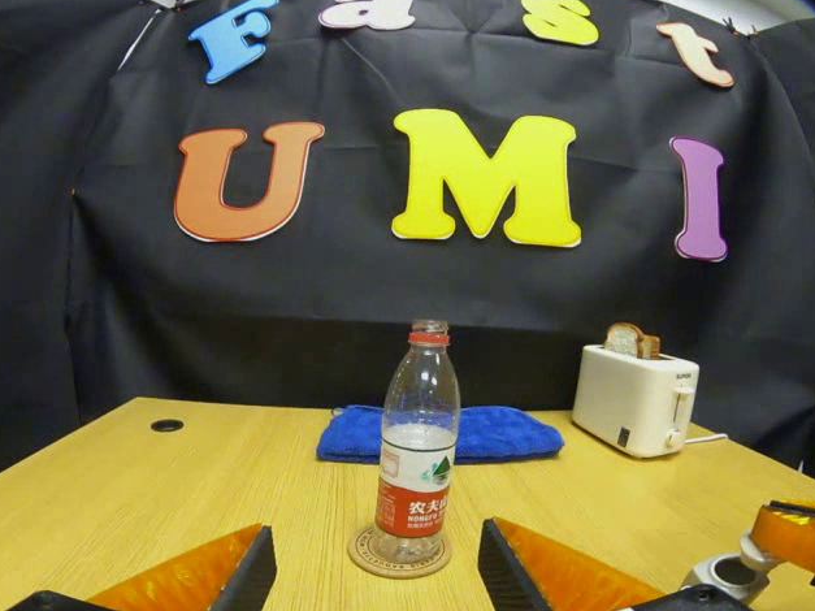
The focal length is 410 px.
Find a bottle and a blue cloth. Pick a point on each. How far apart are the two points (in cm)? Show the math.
Bottle: at (423, 395), depth ≈ 29.0 cm
Blue cloth: at (504, 434), depth ≈ 56.1 cm
Offset in the image plane ≈ 17.3 cm
Depth offset = 56.1 - 29.0 = 27.1 cm
Distance = sqrt(offset in the image plane^2 + depth offset^2) = sqrt(17.3^2 + 27.1^2) = 32.2 cm
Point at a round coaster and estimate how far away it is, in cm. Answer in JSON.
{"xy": [401, 571], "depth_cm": 29.2}
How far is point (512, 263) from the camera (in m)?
0.672
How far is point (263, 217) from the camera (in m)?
0.688
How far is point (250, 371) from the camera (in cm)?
72.7
